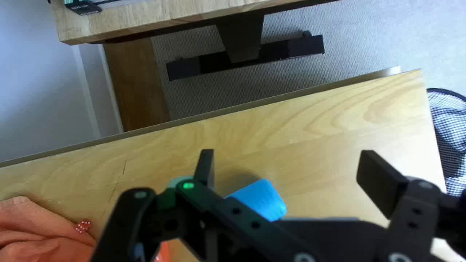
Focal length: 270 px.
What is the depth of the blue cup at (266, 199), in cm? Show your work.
Real span: about 6.5 cm
Edge pixels: (243, 187), (286, 210)
Span in pixels = sqrt((286 - 243)^2 + (210 - 187)^2) = 49 px
Depth = focal length * real span / span in pixels = 270 * 6.5 / 49 = 35.8 cm
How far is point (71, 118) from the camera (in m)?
0.95
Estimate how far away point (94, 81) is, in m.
1.11
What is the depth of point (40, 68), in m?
0.86
